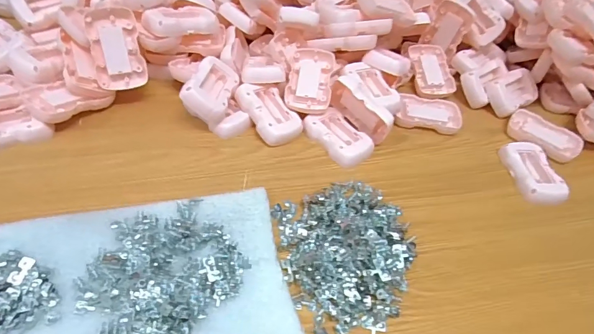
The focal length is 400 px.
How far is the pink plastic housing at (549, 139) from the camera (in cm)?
52.0
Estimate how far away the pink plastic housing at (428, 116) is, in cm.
52.0
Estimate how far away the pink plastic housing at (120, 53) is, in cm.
45.2
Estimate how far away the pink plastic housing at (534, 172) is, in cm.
46.6
